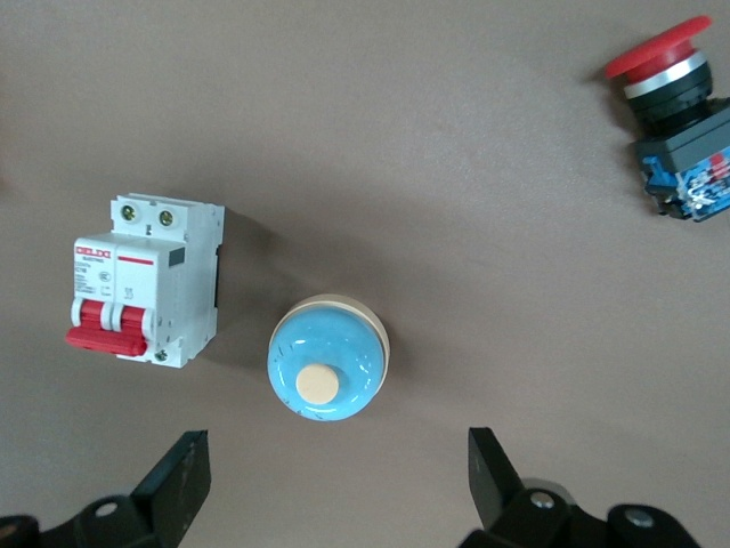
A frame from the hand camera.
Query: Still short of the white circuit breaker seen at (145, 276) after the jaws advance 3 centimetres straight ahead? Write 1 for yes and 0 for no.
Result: 0
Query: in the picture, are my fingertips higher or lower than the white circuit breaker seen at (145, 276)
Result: lower
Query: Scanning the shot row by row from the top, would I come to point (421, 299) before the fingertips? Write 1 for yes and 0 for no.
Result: 1
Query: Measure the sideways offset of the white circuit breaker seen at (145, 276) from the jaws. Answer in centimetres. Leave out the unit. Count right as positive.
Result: -7.7
